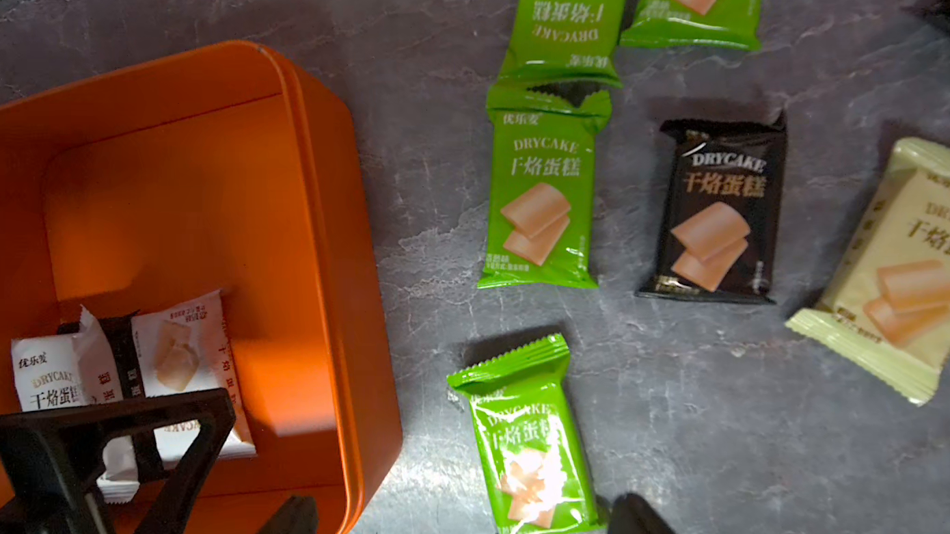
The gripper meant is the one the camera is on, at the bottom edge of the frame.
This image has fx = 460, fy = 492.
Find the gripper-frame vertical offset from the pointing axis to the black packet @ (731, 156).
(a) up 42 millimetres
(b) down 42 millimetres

a

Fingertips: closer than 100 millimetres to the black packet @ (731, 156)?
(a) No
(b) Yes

a

